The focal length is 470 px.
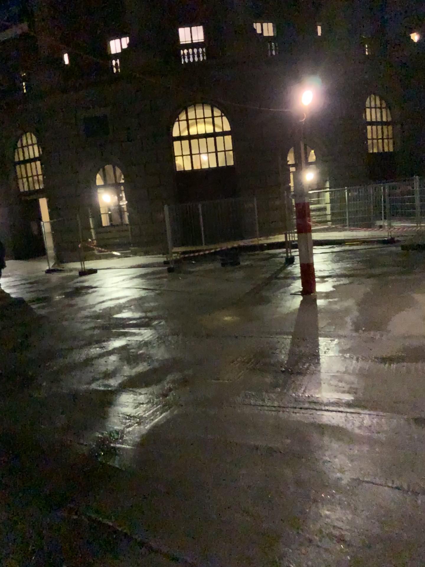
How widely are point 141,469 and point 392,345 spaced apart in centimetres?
278

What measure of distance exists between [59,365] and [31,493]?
2271mm

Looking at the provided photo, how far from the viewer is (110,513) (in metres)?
2.28

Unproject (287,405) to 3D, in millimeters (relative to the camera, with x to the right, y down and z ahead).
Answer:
(545, 915, 3375)

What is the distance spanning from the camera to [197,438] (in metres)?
2.99

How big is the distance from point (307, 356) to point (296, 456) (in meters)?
1.79

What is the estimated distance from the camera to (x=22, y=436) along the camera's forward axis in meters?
3.13

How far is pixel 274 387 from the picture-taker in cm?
373

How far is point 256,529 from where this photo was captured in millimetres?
2053

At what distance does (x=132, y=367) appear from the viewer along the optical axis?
14.9 feet

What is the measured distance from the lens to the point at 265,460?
2633 millimetres

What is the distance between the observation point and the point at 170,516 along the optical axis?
86.8 inches

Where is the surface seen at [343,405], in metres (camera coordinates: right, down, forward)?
(0.92, 0.89, 3.29)

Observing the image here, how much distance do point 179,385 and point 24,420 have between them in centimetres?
124

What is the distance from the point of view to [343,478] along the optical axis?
2391 mm

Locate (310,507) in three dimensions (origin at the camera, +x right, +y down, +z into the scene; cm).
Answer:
(45, 106, 218)
